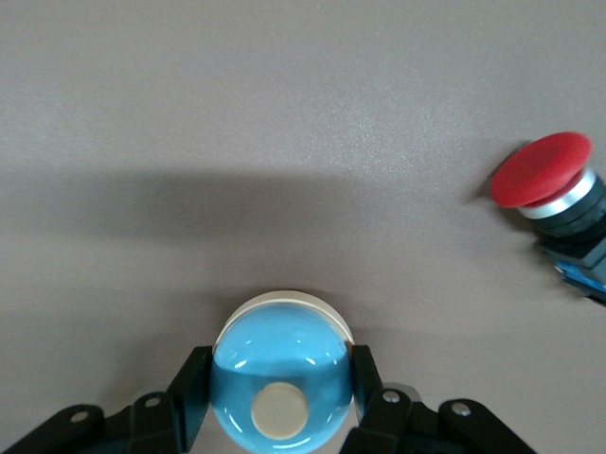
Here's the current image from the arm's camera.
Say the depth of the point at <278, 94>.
15.5 centimetres
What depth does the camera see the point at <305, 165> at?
16.0 centimetres
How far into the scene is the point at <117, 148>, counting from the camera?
15.8 centimetres
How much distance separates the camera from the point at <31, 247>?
16.4 centimetres
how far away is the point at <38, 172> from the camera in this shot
15.9 centimetres
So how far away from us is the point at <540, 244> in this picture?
16.1 centimetres
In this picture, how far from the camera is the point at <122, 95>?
15.5 centimetres
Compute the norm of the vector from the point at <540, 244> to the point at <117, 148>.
19.0 centimetres
